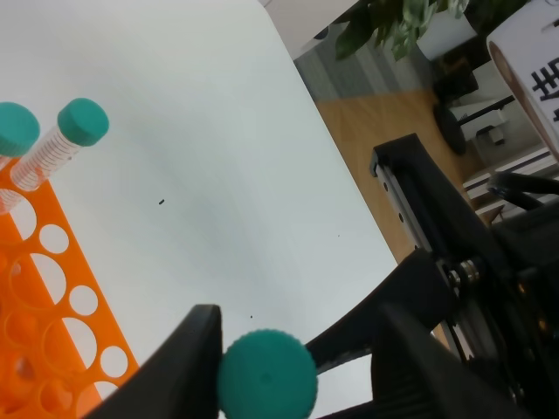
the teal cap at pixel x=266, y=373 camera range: 9.9 centimetres
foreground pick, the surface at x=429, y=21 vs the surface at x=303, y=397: the surface at x=303, y=397
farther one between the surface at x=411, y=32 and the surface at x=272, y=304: the surface at x=411, y=32
